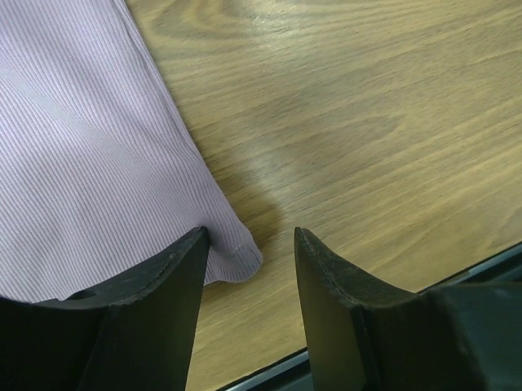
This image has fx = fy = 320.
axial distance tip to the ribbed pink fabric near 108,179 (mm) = 12
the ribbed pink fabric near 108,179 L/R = left
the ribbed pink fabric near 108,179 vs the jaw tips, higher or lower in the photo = higher
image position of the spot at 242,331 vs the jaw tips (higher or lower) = lower
